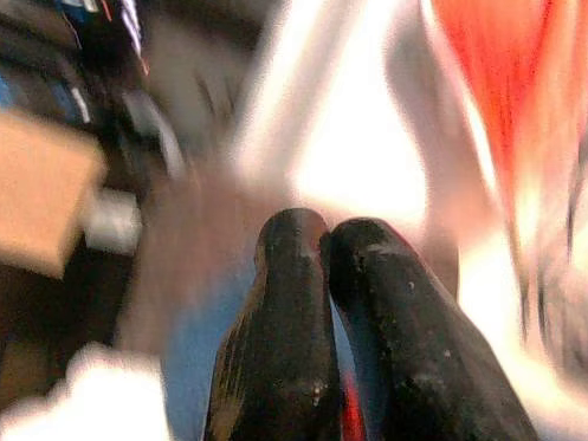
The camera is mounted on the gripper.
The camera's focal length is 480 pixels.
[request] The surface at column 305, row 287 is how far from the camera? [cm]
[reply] 6.8
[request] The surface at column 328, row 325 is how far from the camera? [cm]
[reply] 6.5
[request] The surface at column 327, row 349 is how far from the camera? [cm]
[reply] 6.1
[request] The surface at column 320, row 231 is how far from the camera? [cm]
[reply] 8.8
